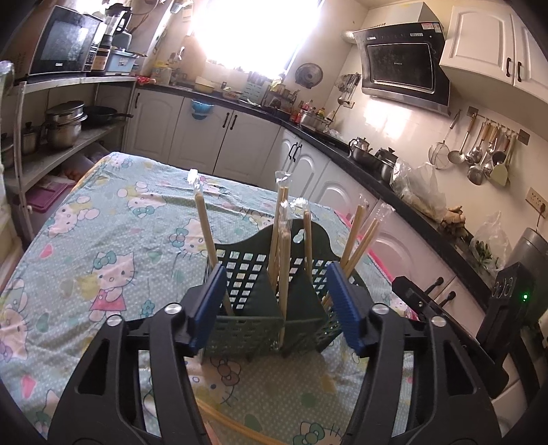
### the depth at the spot at (234, 185)?
A) 154.0 centimeters B) 95.8 centimeters C) 59.7 centimeters
C

### Distance of the spot at (320, 219) from camera < 27 centimeters?
A) No B) Yes
A

### How far is the spot at (321, 185) from where the picture was taken?
A) 48.7 centimeters B) 458.3 centimeters C) 102.8 centimeters D) 217.1 centimeters
C

